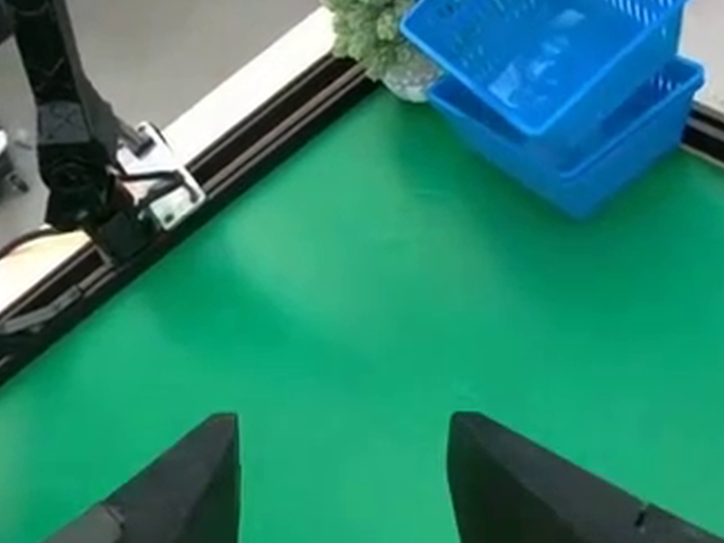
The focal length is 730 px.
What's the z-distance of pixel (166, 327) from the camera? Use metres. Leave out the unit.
0.609
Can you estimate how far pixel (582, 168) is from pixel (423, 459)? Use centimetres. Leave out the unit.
20.5
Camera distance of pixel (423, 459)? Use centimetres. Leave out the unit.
45.2
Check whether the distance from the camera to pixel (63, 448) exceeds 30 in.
Nope
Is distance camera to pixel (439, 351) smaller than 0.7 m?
Yep
